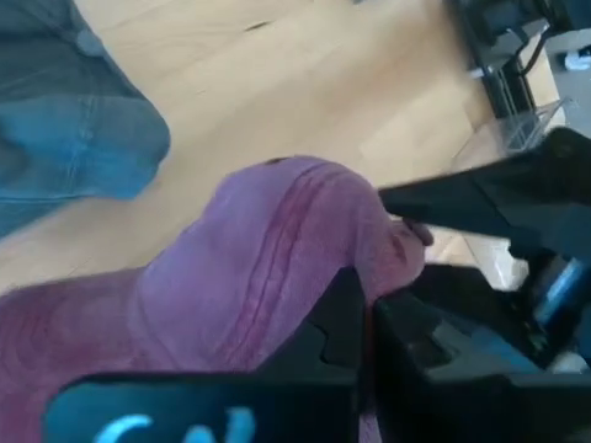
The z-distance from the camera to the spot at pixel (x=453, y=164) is 51 cm.
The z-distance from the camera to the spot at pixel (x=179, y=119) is 32 cm.
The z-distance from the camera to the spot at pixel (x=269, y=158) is 36 cm.
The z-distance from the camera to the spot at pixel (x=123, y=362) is 12 cm.
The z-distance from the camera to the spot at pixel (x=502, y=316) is 16 cm.
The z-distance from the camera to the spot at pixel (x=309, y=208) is 11 cm.
